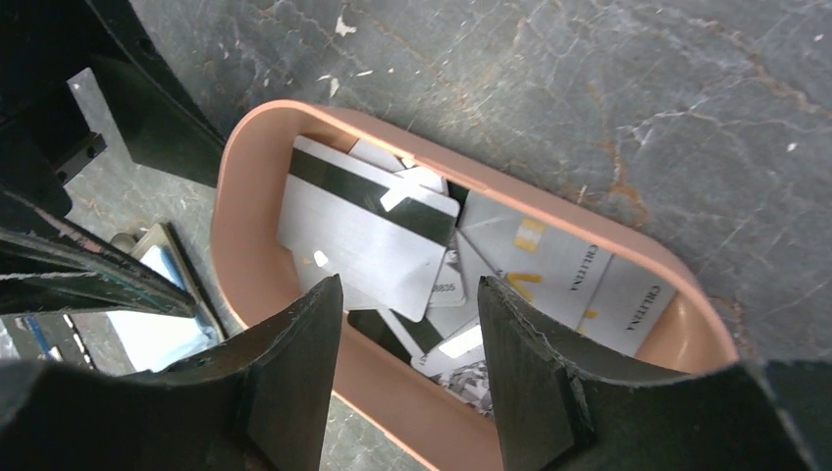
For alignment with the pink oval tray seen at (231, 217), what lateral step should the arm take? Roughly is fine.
left by 8 cm
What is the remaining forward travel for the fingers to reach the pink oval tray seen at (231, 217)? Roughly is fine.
4 cm
